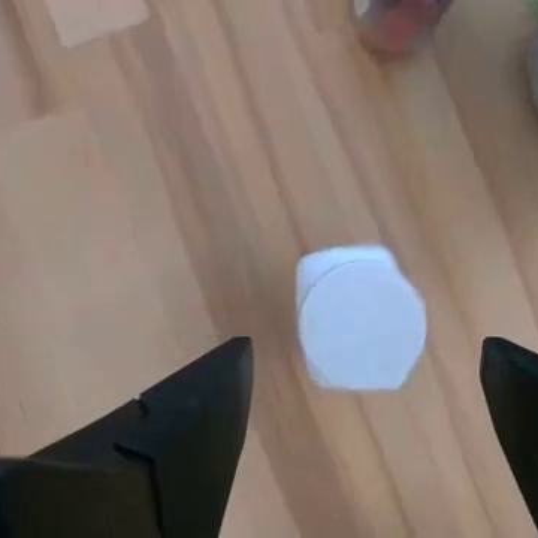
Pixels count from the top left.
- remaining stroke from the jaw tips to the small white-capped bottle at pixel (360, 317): 36 millimetres.
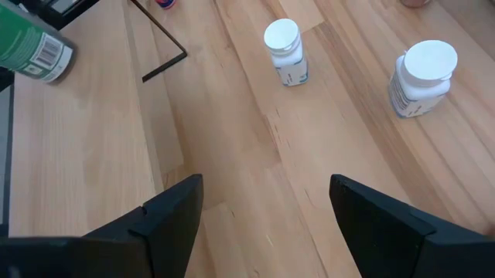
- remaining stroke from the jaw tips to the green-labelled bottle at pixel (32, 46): 186 millimetres.
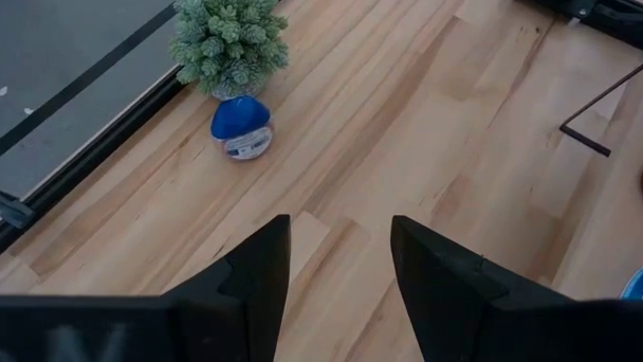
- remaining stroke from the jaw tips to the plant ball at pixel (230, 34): 306 millimetres.
